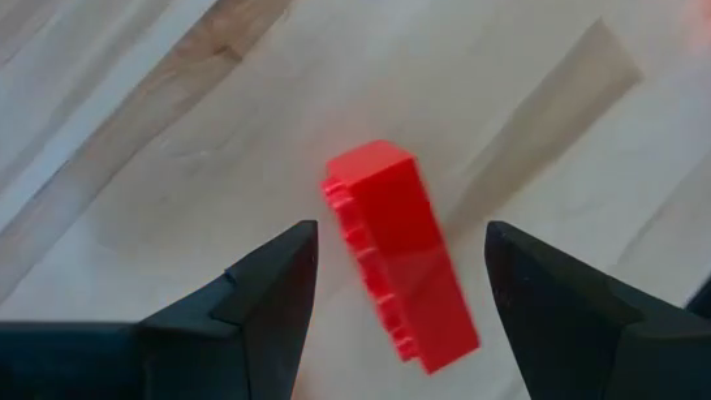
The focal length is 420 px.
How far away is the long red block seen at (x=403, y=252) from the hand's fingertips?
0.5 cm
